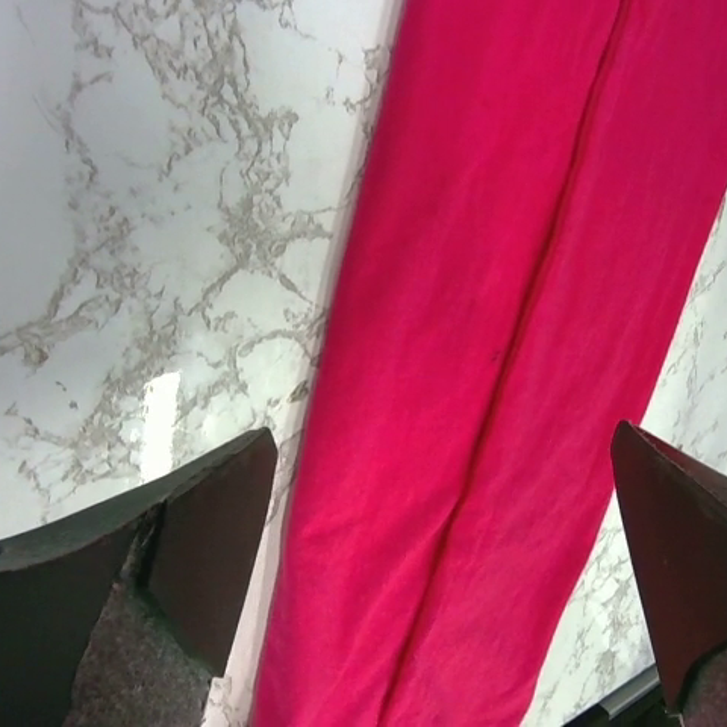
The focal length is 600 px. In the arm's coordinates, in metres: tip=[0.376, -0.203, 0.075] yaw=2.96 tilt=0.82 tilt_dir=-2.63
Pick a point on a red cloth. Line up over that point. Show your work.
Red cloth: pixel (556, 147)
Spot straight below the gripper: (318, 367)
Gap right in the image: about 0.100 m
Gap up in the image: about 0.064 m
Image right, in the arm's axes = (cos(yaw), sin(yaw)) = (cos(2.96), sin(2.96)) = (-0.984, 0.181)
Image up, in the arm's axes = (-sin(yaw), cos(yaw)) = (-0.181, -0.984)
Move = gap right * image right + gap up * image up = 0.100 * (-0.984, 0.181) + 0.064 * (-0.181, -0.984) = (-0.110, -0.045) m
Goal = tip + move = (0.376, -0.203) + (-0.110, -0.045) = (0.266, -0.248) m
Length of the move = sqrt((-0.110)^2 + (-0.045)^2) = 0.119 m
Lined up before the move (within 0.02 m)? 0.119 >= 0.02, so no
